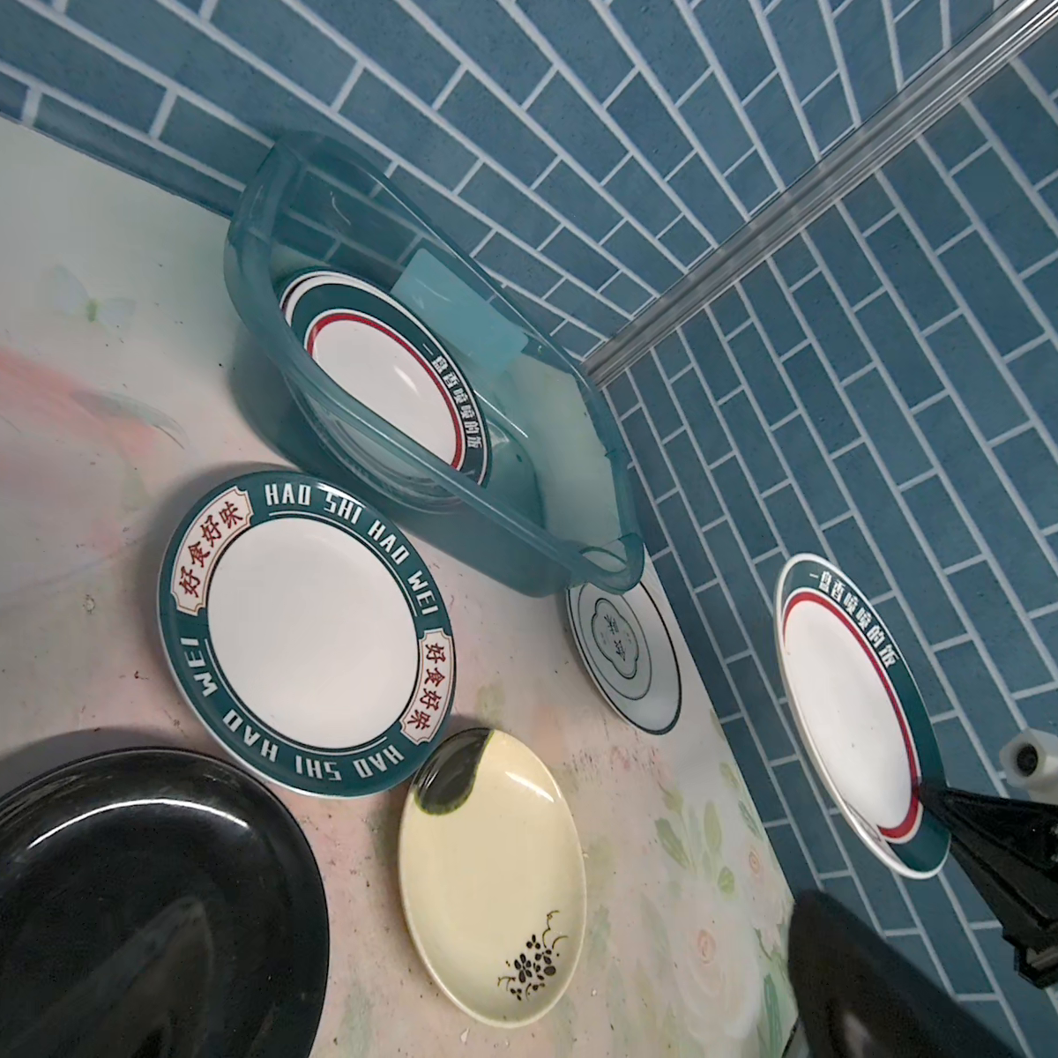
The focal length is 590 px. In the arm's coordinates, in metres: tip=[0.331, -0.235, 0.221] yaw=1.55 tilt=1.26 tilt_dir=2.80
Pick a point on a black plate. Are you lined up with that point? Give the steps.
Black plate: pixel (110, 923)
Spot straight below the gripper: (77, 1012)
Offset right in the image ~ -0.001 m
Offset up in the image ~ 0.025 m
Image right, in the arm's axes = (cos(yaw), sin(yaw)) = (cos(1.55), sin(1.55)) = (0.021, 1.000)
Image up, in the arm's axes = (-sin(yaw), cos(yaw)) = (-1.000, 0.021)
Move = offset right * image right + offset up * image up = -0.001 * (0.021, 1.000) + 0.025 * (-1.000, 0.021) = (-0.025, 0.000) m
New position = tip + move = (0.331, -0.235) + (-0.025, 0.000) = (0.306, -0.235) m
Distance to move = sqrt((-0.025)**2 + 0.000**2) = 0.025 m
Lined up (within 0.02 m)? 0.025 >= 0.02, so no
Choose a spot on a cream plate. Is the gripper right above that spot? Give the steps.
Cream plate: pixel (493, 861)
Spot straight below the gripper: (77, 1012)
Offset right in the image ~ 0.201 m
Offset up in the image ~ 0.079 m
Image right, in the arm's axes = (cos(yaw), sin(yaw)) = (cos(1.55), sin(1.55)) = (0.021, 1.000)
Image up, in the arm's axes = (-sin(yaw), cos(yaw)) = (-1.000, 0.021)
Move = offset right * image right + offset up * image up = 0.201 * (0.021, 1.000) + 0.079 * (-1.000, 0.021) = (-0.075, 0.203) m
New position = tip + move = (0.331, -0.235) + (-0.075, 0.203) = (0.256, -0.032) m
Distance to move = sqrt((-0.075)**2 + 0.203**2) = 0.216 m
Lined up (within 0.02 m)? 0.216 >= 0.02, so no
